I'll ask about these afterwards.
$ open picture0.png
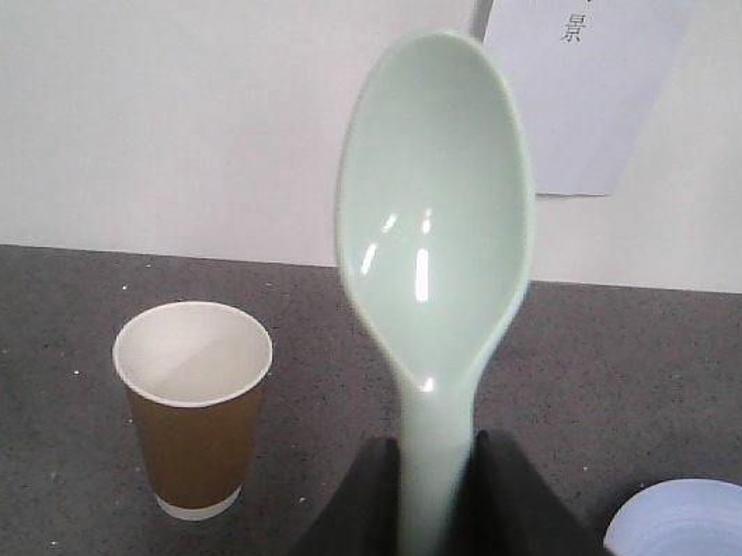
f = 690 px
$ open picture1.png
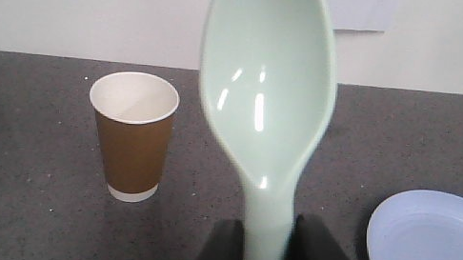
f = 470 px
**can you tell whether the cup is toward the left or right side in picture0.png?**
left

